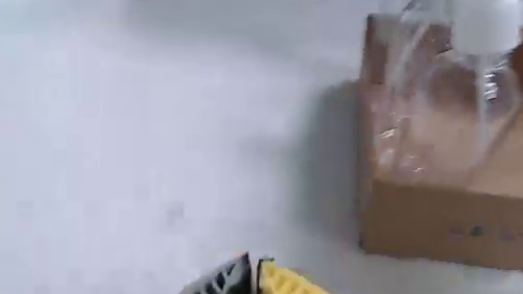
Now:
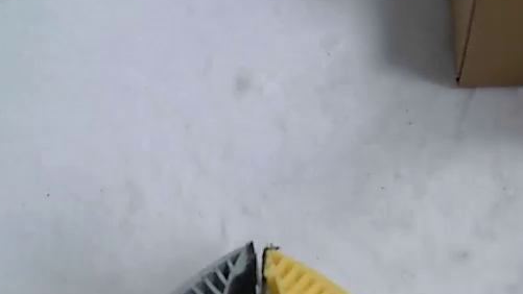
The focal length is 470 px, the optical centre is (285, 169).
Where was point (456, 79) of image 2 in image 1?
[360, 243]
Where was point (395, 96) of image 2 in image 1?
[308, 250]
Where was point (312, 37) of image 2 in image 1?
[243, 186]
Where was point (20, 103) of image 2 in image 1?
out of view
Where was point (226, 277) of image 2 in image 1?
on the gripper
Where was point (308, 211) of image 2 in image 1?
out of view
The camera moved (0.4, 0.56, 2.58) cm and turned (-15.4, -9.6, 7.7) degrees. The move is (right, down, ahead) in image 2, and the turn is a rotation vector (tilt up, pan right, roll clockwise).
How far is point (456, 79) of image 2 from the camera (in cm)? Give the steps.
Same point in image 1: (360, 243)
Lens distortion: small
Corrected for the turn = (360, 243) rotated by (15.4, 9.6, -7.7) degrees = (445, 100)
Disparity in y = 100 − 79 = 21 px
Pixels from centre = 100 − 169 = -69 px
Depth = (focal length × move down − pixels from centre × move ahead) ÷ disparity = (470 × 0.56 − (-69) × 2.58) ÷ 21 = (263.2 − (-178.02)) ÷ 21 = 441.22 ÷ 21 = 21.0 cm
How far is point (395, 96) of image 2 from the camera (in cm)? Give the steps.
Same point in image 1: (308, 250)
Lens distortion: small
Corrected for the turn = (308, 250) rotated by (15.4, 9.6, -7.7) degrees = (390, 114)
Disparity in y = 114 − 96 = 18 px
Pixels from centre = 114 − 169 = -55 px
Depth = (focal length × move down − pixels from centre × move ahead) ÷ disparity = (470 × 0.56 − (-55) × 2.58) ÷ 18 = (263.2 − (-141.9)) ÷ 18 = 405.1 ÷ 18 = 22.5 cm
